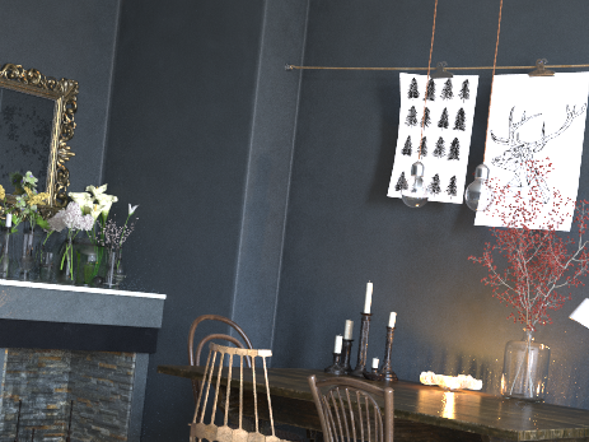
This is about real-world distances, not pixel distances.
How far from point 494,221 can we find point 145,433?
7.16 ft

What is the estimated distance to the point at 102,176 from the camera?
619cm

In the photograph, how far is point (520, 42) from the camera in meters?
4.88

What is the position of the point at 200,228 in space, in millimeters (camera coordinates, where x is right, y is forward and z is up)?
(-465, 5637, -40)

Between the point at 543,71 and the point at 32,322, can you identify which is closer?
the point at 543,71

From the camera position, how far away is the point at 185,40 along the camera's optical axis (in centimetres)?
587

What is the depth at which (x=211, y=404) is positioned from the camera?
17.9 ft

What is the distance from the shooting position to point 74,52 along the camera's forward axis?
6.05 m

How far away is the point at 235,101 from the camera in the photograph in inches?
219

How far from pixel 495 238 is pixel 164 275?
180 cm

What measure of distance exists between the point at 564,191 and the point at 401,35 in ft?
4.04

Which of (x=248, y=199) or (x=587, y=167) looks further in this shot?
(x=248, y=199)

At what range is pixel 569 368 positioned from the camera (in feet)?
14.9

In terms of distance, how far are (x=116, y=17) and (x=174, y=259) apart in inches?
56.1

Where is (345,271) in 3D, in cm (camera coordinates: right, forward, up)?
(24, 538, -24)

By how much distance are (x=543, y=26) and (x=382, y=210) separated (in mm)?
1112

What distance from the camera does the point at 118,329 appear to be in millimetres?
5569

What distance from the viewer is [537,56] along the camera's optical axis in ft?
15.8

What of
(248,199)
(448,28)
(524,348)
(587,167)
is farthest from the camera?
(248,199)

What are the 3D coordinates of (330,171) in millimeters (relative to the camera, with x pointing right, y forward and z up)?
(175, 5515, 239)

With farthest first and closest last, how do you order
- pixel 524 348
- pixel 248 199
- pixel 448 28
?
pixel 248 199 → pixel 448 28 → pixel 524 348

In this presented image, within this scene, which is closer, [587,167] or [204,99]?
[587,167]

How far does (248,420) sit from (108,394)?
5.20 ft
